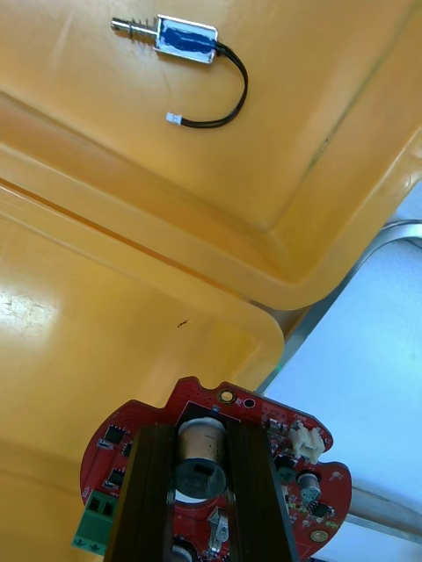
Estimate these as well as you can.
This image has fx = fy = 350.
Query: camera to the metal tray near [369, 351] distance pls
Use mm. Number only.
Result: 269
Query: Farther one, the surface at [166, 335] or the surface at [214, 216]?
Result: surface at [166, 335]
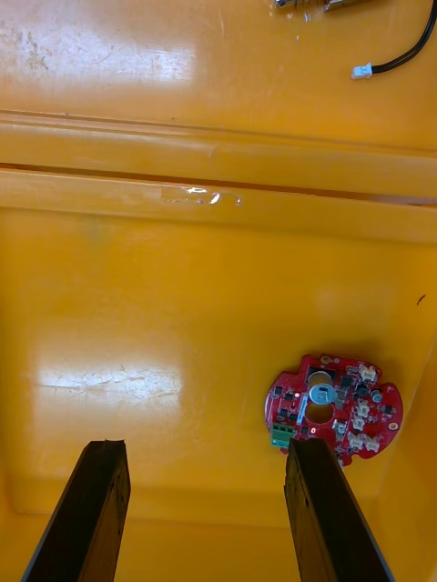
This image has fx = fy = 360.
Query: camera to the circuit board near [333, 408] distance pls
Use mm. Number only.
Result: 240
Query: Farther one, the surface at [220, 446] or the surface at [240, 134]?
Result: surface at [220, 446]
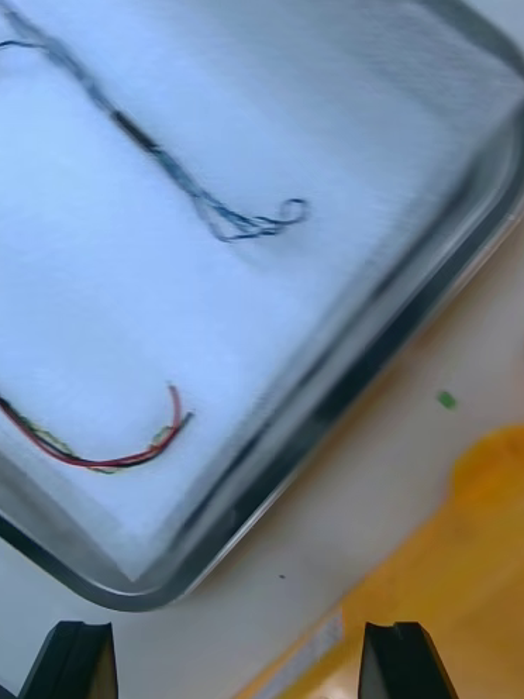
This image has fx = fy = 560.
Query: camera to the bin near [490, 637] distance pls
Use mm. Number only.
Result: 241
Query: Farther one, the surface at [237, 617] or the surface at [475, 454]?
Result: surface at [237, 617]
